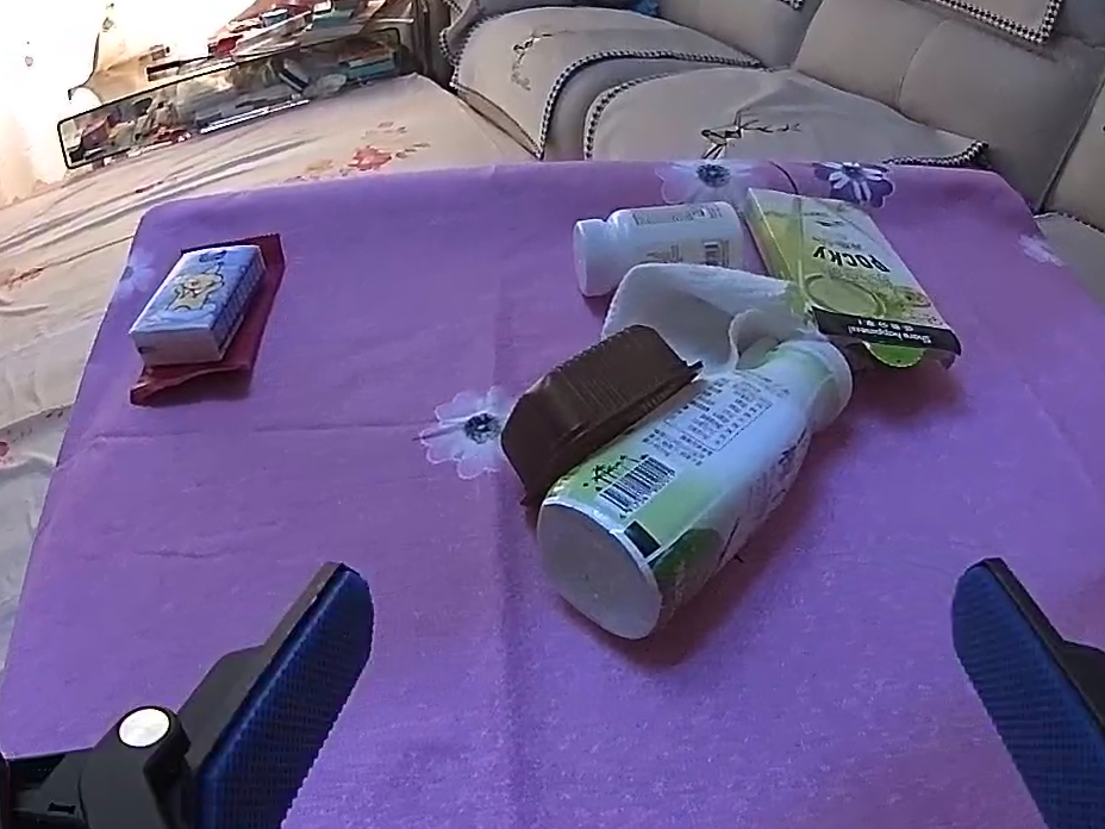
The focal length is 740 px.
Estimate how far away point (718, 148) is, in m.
1.19
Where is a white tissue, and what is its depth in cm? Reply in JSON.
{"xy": [697, 305], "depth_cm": 33.0}
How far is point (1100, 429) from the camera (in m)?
0.33
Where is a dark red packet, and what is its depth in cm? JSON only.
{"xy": [230, 365], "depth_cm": 32.2}
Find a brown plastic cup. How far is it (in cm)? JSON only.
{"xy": [595, 406], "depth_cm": 23.7}
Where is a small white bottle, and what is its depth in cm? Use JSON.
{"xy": [655, 245], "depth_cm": 36.2}
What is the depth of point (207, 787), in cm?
6.0
